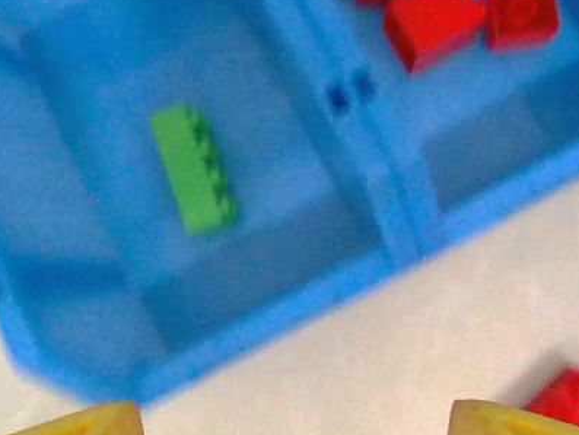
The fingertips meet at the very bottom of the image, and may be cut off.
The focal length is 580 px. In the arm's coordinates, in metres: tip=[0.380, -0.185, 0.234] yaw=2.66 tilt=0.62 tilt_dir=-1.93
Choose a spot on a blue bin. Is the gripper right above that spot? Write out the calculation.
Blue bin: pixel (377, 148)
Going straight down, the gripper lands at: (326, 344)
Offset right in the picture ~ 0.021 m
Offset up in the picture ~ 0.074 m
Picture right, in the arm's axes = (cos(yaw), sin(yaw)) = (cos(2.66), sin(2.66)) = (-0.886, 0.463)
Picture up, in the arm's axes = (-sin(yaw), cos(yaw)) = (-0.463, -0.886)
Move = offset right * picture right + offset up * picture up = 0.021 * (-0.886, 0.463) + 0.074 * (-0.463, -0.886) = (-0.053, -0.056) m
New position = tip + move = (0.380, -0.185) + (-0.053, -0.056) = (0.327, -0.241) m
Distance to move = sqrt((-0.053)**2 + (-0.056)**2) = 0.077 m
Lined up (within 0.02 m)? 0.077 >= 0.02, so no
